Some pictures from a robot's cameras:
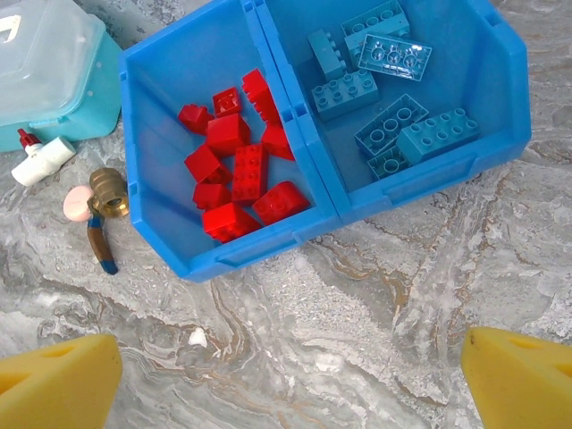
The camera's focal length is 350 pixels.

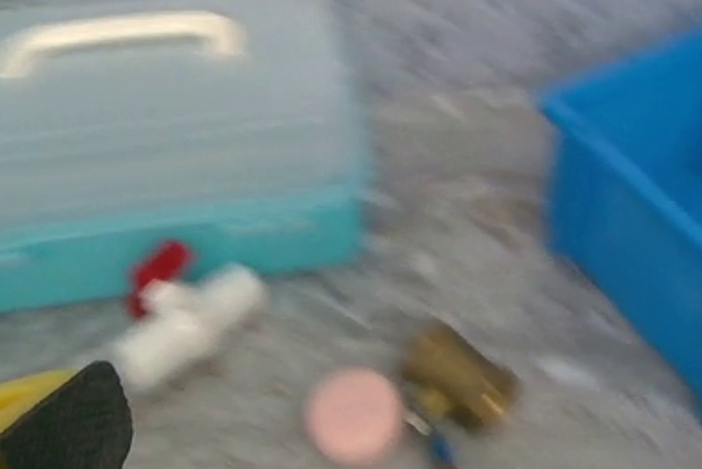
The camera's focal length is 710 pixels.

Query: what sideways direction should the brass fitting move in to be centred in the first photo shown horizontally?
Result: right
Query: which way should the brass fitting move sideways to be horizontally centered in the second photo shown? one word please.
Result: left
